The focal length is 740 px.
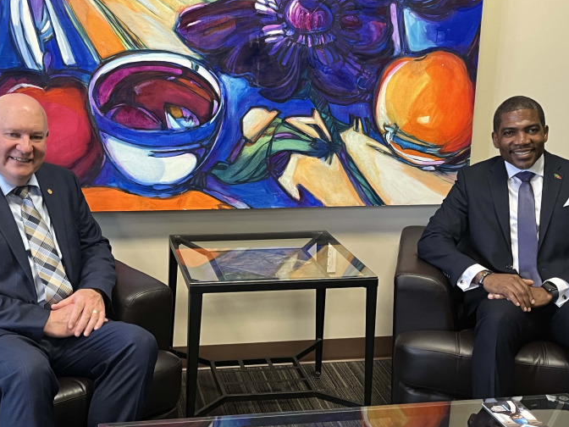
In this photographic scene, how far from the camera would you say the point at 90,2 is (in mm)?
3147

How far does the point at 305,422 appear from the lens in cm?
230

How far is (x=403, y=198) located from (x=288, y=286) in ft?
3.23

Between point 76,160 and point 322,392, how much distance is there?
148cm

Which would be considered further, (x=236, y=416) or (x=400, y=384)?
(x=400, y=384)

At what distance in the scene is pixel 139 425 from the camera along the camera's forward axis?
2.21 m

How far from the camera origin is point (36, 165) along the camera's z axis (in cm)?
271

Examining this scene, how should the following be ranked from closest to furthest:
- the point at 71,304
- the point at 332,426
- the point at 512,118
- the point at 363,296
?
the point at 332,426 → the point at 71,304 → the point at 512,118 → the point at 363,296

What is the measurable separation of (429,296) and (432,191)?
0.84 m

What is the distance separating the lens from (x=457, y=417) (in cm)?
235

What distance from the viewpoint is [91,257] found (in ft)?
9.67

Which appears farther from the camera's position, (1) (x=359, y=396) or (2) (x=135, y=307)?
(1) (x=359, y=396)

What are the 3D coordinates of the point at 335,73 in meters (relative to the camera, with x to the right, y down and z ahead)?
(0.24, -0.65, 3.45)

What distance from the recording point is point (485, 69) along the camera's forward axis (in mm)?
3716

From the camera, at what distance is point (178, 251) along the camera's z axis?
3.21 metres

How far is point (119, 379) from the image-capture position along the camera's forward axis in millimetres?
2529

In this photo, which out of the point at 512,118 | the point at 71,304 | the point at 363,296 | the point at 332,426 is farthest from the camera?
the point at 363,296

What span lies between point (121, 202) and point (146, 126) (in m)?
0.36

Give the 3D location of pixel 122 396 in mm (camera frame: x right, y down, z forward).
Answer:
(-551, 623, 2516)

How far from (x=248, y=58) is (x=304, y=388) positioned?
1537 millimetres

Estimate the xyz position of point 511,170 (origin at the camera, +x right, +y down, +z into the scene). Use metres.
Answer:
(0.99, -0.19, 3.27)

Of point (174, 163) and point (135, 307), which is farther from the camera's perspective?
point (174, 163)

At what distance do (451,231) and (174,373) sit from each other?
1.37 metres
